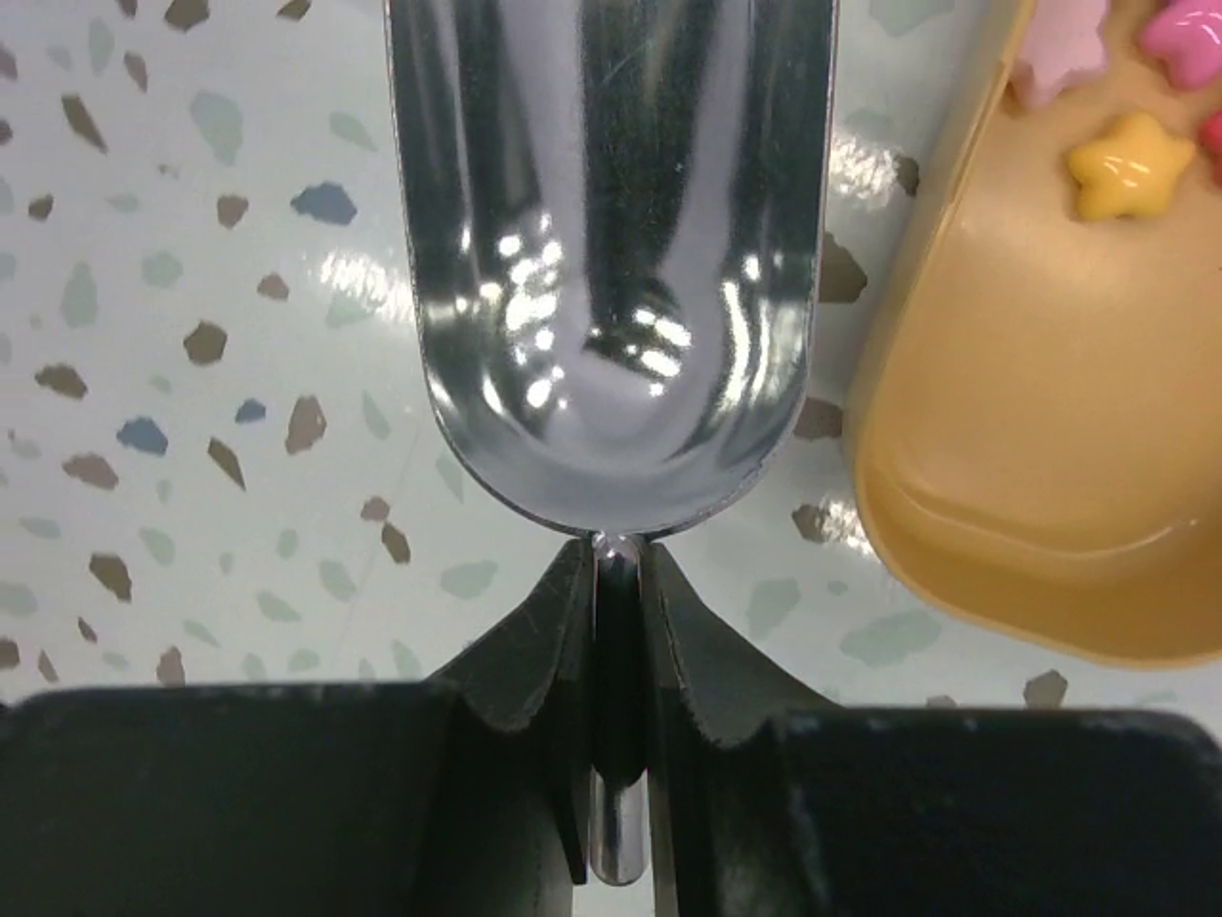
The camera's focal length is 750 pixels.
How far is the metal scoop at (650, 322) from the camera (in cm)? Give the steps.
Physical size ≈ 7.4 cm
Opposite edges: (419, 322), (810, 322)
Apparent size = 810 − 419 = 391 px
Depth = focal length × physical size / apparent size = 750 × 7.4 / 391 = 14.2 cm
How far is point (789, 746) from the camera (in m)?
0.036
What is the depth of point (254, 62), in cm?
20.3
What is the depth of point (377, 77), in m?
0.198
